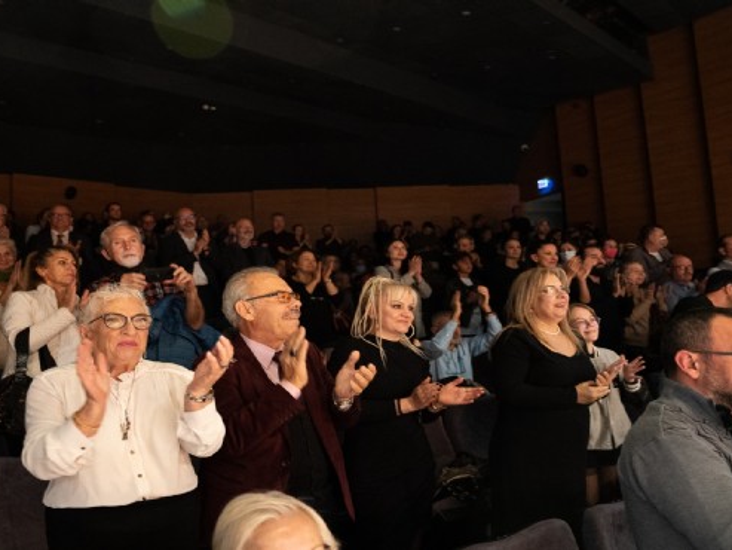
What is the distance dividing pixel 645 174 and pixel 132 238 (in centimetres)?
842

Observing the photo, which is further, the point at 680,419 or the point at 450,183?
the point at 450,183

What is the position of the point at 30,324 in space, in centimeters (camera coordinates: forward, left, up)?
(238, 119, -18)

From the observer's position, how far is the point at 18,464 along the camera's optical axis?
1989mm

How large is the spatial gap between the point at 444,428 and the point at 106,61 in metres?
6.81

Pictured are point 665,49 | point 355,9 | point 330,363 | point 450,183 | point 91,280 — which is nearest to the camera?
point 330,363

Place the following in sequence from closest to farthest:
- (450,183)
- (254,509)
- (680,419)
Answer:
(254,509)
(680,419)
(450,183)

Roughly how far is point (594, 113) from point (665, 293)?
578 cm

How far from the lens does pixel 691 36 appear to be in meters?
8.94

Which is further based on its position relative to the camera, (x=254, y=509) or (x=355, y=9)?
(x=355, y=9)

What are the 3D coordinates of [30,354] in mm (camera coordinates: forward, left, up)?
(2322, 1161, -275)

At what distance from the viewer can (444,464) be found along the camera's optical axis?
313 cm

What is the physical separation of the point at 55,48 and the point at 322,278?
16.8 ft

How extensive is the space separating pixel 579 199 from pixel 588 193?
0.51 feet

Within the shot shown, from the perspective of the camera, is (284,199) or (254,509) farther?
(284,199)

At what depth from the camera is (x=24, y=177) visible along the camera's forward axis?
910 cm

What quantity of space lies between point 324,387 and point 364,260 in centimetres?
573

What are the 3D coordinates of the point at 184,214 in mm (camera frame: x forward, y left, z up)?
(4817, 1284, 426)

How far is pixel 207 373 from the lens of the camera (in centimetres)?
154

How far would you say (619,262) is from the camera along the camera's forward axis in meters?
5.65

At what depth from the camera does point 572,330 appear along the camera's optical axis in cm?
282

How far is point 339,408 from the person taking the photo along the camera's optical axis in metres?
2.05

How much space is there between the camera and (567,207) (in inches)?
416
